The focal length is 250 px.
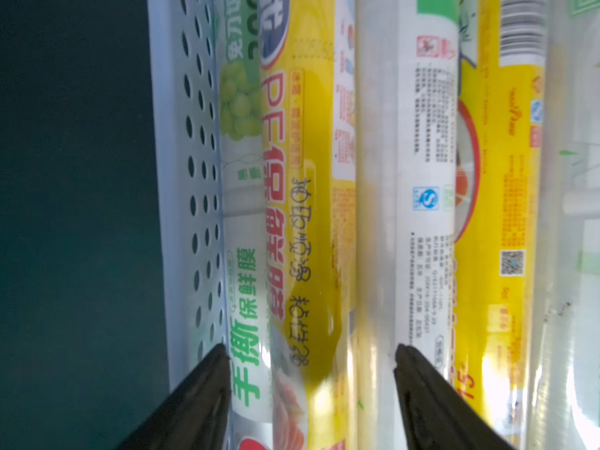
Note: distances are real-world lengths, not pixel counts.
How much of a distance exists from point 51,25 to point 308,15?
0.162 meters

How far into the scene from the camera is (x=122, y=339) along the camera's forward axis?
174mm

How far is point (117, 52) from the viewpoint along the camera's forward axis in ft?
0.502

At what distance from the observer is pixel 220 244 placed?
129 millimetres

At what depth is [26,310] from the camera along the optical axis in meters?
0.167

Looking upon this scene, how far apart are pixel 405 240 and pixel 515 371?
75mm

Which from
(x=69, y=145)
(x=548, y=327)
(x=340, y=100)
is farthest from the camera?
(x=69, y=145)

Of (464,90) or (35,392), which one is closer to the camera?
(464,90)

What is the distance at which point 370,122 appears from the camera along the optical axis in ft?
0.317

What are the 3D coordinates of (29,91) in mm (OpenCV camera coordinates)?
(-154, -72, 152)

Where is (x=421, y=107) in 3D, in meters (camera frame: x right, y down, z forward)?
(0.046, -0.042, 0.091)

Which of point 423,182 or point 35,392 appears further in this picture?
point 35,392

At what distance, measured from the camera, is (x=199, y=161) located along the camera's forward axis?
4.45 inches

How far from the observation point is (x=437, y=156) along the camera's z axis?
0.304 feet

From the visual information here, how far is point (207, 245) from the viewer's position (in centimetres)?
11.9

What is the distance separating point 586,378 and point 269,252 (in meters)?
0.147

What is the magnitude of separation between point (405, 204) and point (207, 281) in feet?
0.300

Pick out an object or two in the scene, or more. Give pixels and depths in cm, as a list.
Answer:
- basket [193,155]: 10.9 cm
